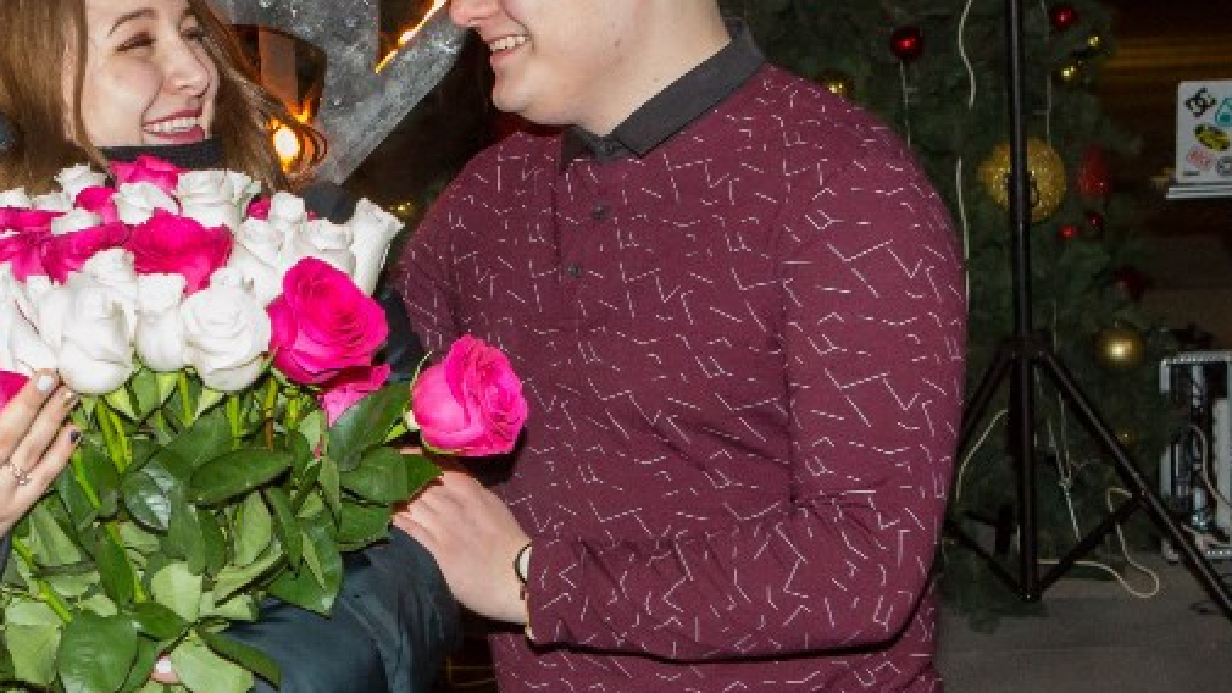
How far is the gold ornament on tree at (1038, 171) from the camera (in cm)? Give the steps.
Opposite edges: (976, 179), (1068, 179)
Actual size ≈ 23.7 cm
Size in pixels = 1068 − 976 = 92 px
Focal length ≈ 2650 px
Distance = focal length × actual size ÷ size in pixels = 2650 × 23.7 ÷ 92 = 682.7 cm
